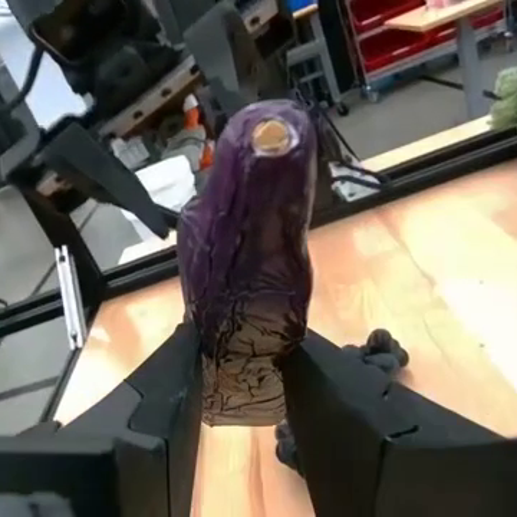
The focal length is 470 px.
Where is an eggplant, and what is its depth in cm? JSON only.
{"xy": [244, 221], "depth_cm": 7.9}
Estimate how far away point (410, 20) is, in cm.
231.0
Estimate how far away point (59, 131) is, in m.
0.257
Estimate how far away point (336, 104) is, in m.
3.855
